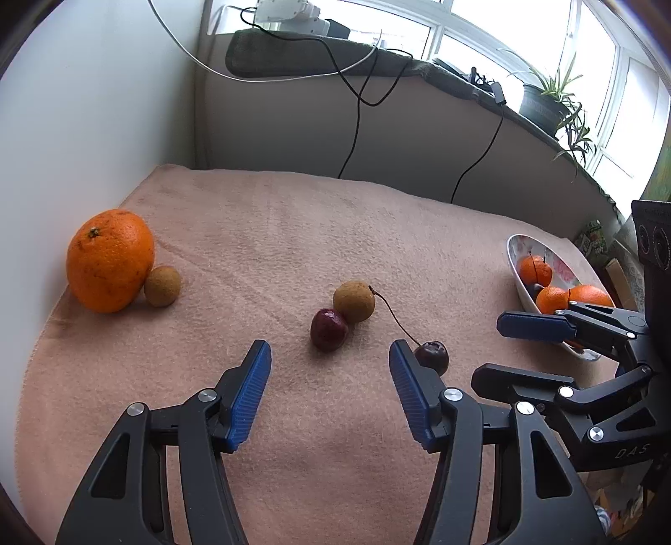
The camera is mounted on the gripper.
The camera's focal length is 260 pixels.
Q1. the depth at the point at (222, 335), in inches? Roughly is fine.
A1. 6 in.

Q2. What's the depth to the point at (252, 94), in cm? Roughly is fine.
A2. 32 cm.

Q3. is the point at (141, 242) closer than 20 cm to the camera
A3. Yep.

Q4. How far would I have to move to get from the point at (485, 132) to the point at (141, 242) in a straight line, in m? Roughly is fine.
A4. 0.55 m.

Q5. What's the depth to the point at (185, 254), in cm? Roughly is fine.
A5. 18 cm.

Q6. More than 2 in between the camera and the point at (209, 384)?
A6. Yep.

